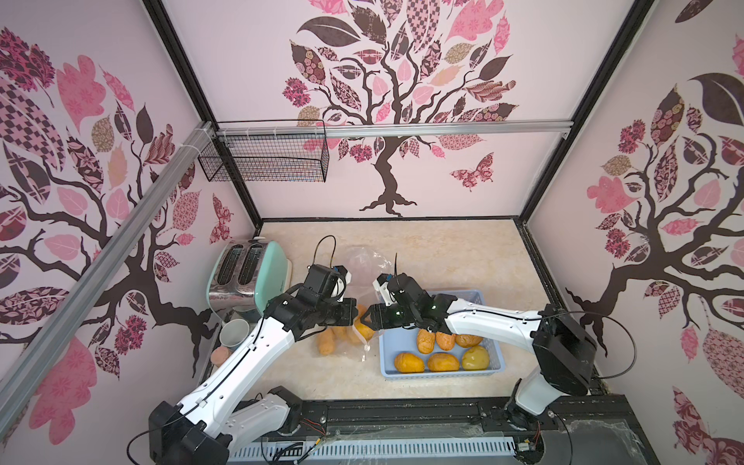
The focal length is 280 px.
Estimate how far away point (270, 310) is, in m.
0.52
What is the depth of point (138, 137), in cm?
65.6
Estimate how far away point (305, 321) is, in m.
0.53
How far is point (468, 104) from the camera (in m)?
0.91
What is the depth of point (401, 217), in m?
1.26
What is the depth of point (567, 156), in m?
1.01
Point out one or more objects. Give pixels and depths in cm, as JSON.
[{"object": "black wire basket", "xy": [296, 157], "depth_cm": 80.2}, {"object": "mint green toaster", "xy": [245, 271], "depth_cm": 85.0}, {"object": "yellow green potato", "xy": [476, 356], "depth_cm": 82.2}]
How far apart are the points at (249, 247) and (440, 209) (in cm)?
79.7
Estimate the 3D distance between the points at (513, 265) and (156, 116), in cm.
119.4
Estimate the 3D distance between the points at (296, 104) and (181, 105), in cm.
32.5
